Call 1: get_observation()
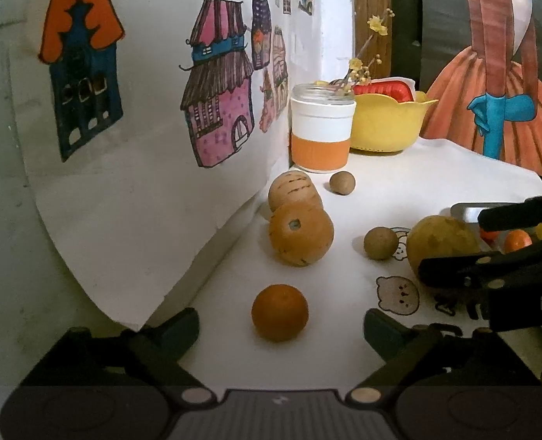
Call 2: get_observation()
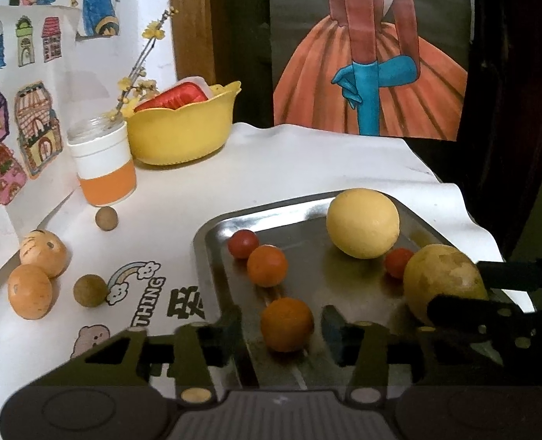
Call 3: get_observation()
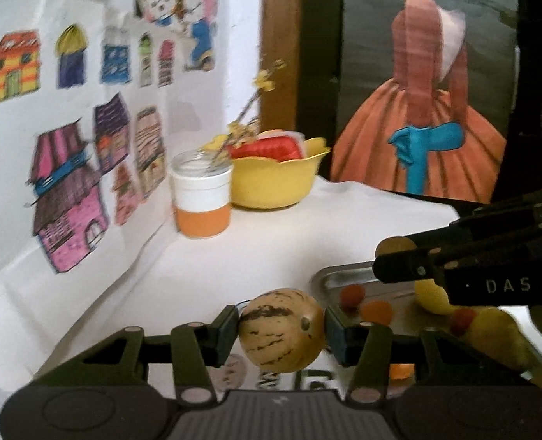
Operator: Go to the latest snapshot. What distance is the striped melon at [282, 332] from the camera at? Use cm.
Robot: 13.4 cm
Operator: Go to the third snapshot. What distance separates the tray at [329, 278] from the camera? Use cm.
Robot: 30.8 cm
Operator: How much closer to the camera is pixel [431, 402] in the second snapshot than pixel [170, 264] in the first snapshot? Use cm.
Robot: 9.0 cm
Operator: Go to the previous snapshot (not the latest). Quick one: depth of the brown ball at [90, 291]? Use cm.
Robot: 18.7 cm
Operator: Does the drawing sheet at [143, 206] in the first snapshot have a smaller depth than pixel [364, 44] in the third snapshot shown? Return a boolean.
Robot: true
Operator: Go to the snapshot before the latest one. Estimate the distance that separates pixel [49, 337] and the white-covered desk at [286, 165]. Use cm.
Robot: 34.6 cm
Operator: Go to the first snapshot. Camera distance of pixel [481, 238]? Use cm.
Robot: 23.3 cm
